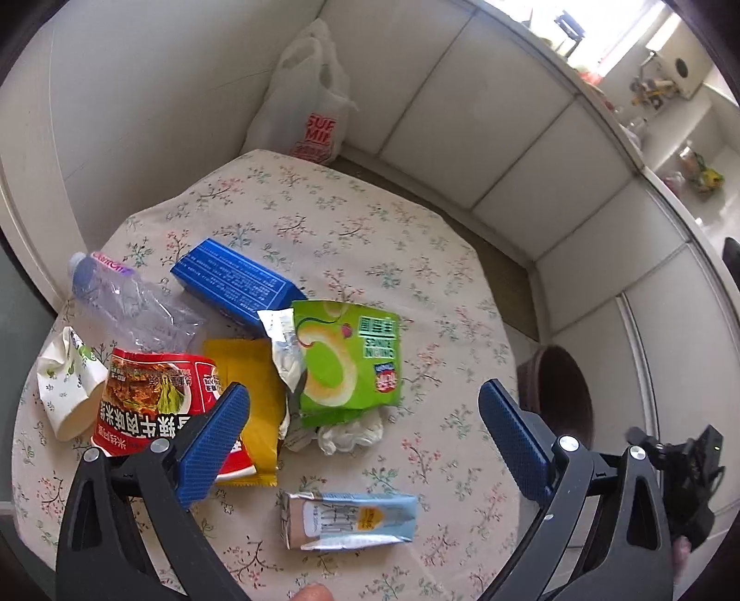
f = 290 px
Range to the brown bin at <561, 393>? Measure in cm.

Around 50.5 cm.

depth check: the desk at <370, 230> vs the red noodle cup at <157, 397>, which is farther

The more distant is the desk.

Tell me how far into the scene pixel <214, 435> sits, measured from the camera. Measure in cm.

Depth: 7.8 cm.

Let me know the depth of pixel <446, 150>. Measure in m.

Around 0.837 m.

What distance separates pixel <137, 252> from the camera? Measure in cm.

It's about 24.6 cm away.

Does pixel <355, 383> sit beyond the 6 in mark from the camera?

yes

